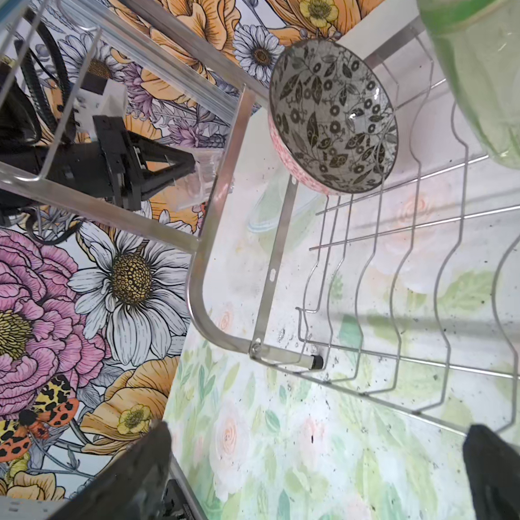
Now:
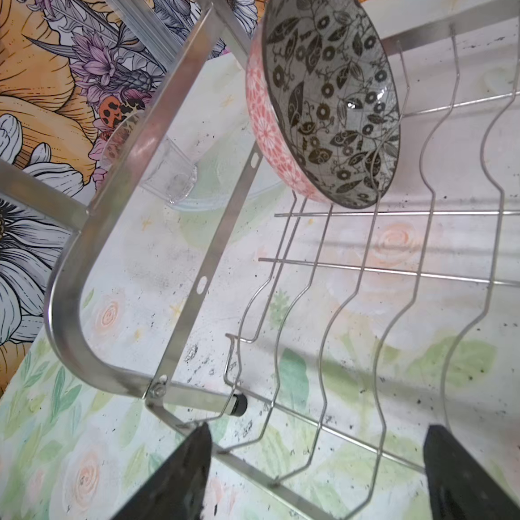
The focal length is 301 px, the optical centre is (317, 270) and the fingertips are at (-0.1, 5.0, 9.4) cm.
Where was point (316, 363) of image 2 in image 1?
[367, 319]
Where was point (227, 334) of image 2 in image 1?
[296, 308]
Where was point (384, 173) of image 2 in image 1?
[388, 158]
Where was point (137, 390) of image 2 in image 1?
[244, 349]
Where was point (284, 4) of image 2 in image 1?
[283, 72]
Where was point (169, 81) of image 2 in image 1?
[230, 140]
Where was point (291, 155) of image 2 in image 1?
[303, 168]
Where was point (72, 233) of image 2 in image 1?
[193, 251]
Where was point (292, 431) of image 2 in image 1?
[356, 373]
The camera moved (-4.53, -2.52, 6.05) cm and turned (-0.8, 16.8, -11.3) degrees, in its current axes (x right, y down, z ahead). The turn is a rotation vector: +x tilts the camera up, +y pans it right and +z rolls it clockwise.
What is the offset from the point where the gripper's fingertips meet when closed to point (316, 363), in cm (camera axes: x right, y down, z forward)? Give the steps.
In image 1: (367, 319)
Lens distortion: small
Corrected for the turn = (367, 319) rotated by (0.8, -16.8, 11.3) degrees = (268, 315)
Shift in x = 268 − 316 = -48 px
Pixels from centre = 268 − 317 = -49 px
Depth = (focal length × move right − pixels from centre × move ahead) / shift = (301 × (-4.53) − (-49) × 6.05) / (-48) = (-1363.53 − (-296.45)) / (-48) = -1067.08 / (-48) = 22.2 cm
Right of the camera ≈ -0.1 cm
Down from the camera ≈ 6.4 cm
From the fingertips = (right, down, depth) − fingertips = (-0.1, 6.4, 22.2) − (-0.1, 5.0, 9.4) = (0.0, 1.4, 12.8) cm
Between the fingers? no
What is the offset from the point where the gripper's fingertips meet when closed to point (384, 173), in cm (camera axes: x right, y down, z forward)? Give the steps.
In image 1: (388, 158)
Lens distortion: small
Corrected for the turn = (388, 158) rotated by (0.8, -16.8, 11.3) degrees = (319, 164)
Shift in x = 319 − 384 = -65 px
Pixels from centre = 319 − 317 = 2 px
Depth = (focal length × move right − pixels from centre × move ahead) / shift = (301 × (-4.53) − 2 × 6.05) / (-65) = (-1363.53 − 12.1) / (-65) = -1375.63 / (-65) = 21.2 cm
Right of the camera ≈ 4.7 cm
Down from the camera ≈ -6.3 cm
From the fingertips = (right, down, depth) − fingertips = (4.7, -6.3, 21.2) − (-0.1, 5.0, 9.4) = (4.8, -11.3, 11.8) cm
Between the fingers? no
